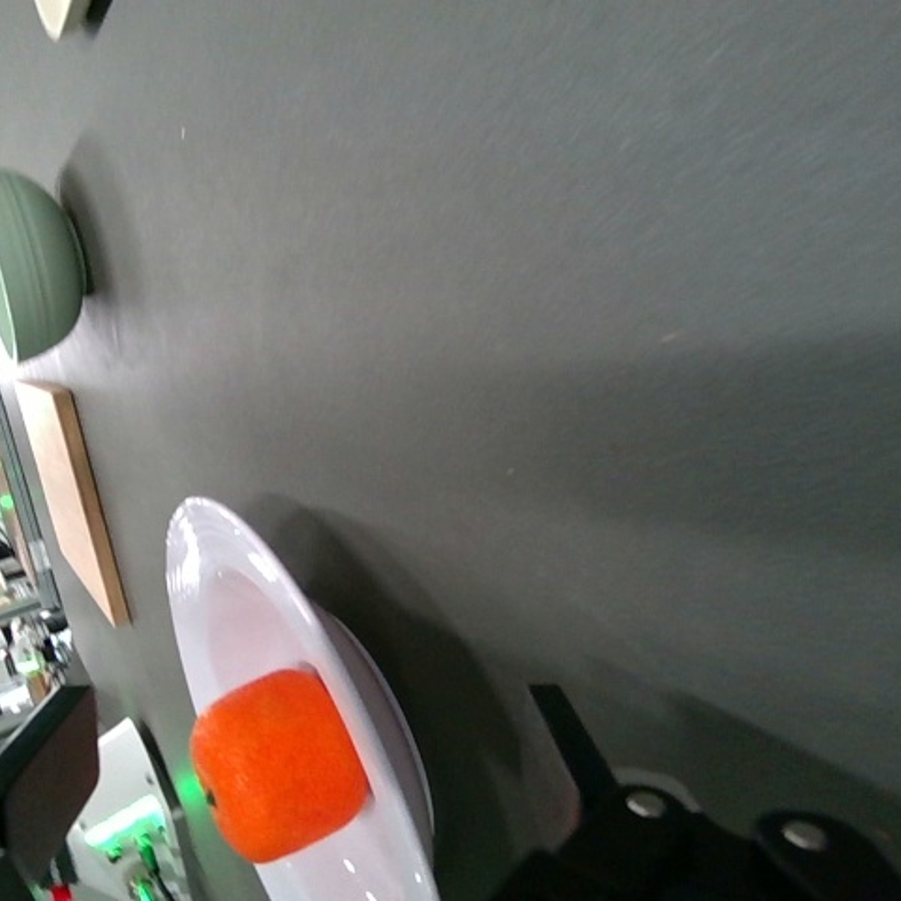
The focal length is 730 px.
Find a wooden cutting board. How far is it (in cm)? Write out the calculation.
Location: (47, 404)
Endpoints: (41, 383), (101, 610)
Apparent size = sqrt((101 - 41)^2 + (610 - 383)^2) = 235 px
True size: about 23.1 cm
Depth = focal length * true size / apparent size = 730 * 23.1 / 235 = 71.8 cm
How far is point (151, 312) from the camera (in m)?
0.375
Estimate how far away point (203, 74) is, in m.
0.254
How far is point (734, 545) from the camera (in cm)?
12.5
